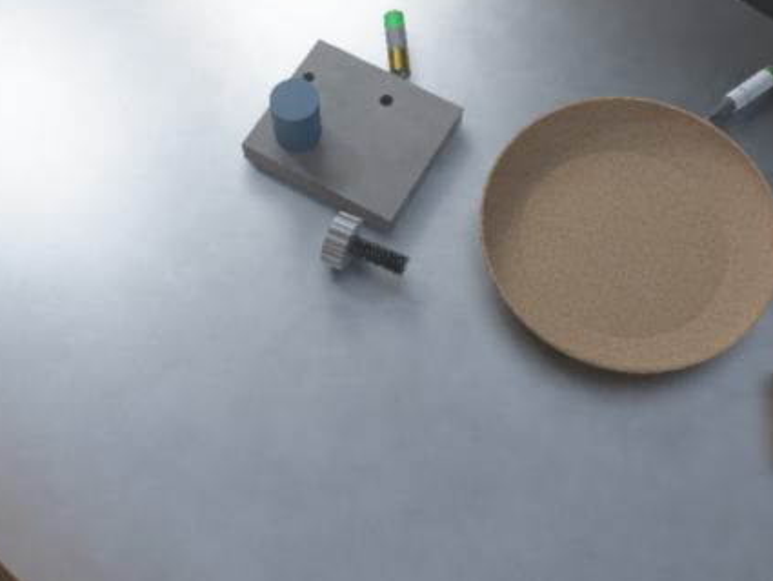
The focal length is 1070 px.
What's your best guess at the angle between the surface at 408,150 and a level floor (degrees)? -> 0
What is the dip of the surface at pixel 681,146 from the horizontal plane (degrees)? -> 27
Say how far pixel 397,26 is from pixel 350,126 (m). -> 0.12
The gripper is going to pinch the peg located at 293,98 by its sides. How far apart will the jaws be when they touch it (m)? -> 0.04
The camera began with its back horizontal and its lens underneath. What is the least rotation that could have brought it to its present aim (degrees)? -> 22
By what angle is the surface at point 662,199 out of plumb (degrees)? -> 90
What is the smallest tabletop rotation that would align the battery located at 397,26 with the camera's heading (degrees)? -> 6
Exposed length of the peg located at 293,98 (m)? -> 0.06
